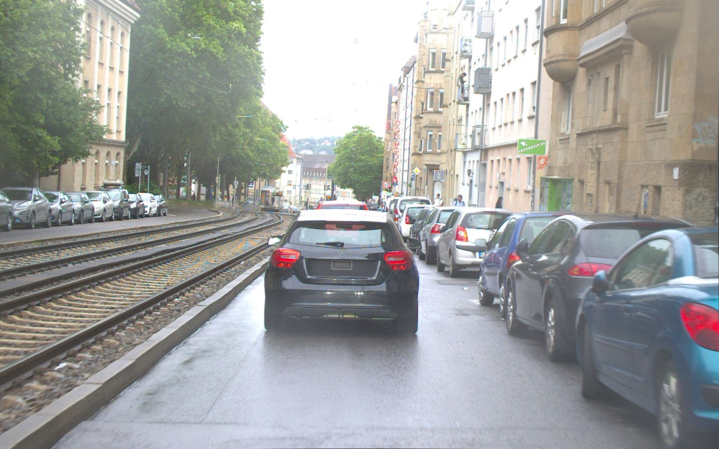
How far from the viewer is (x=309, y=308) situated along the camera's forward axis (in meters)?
13.9

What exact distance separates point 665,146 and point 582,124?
1089 centimetres

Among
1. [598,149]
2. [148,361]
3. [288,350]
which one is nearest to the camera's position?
[148,361]

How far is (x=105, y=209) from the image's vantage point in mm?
61537

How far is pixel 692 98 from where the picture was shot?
2583 centimetres

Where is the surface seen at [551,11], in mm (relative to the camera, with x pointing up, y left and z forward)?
(7537, -7055, 46688)

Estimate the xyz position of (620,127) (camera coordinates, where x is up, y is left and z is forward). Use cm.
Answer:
(227, -650, 3164)

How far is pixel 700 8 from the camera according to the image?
2554 cm

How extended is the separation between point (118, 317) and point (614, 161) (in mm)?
19027

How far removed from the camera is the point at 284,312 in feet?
45.7

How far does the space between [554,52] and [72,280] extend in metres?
28.1

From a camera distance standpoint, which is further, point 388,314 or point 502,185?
point 502,185

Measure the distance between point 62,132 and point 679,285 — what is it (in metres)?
61.8

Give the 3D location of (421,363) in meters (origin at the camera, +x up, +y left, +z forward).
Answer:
(-1.37, -0.62, 12.34)

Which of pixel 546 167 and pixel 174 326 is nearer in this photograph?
pixel 174 326

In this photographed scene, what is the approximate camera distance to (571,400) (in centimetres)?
1017

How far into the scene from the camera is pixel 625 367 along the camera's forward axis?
9.03 meters

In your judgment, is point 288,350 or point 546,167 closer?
point 288,350

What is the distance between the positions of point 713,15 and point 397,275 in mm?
13255

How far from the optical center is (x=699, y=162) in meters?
24.8

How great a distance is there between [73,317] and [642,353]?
31.9 feet

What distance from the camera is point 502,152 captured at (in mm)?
61220

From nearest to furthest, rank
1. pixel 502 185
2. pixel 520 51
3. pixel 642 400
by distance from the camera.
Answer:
pixel 642 400
pixel 520 51
pixel 502 185
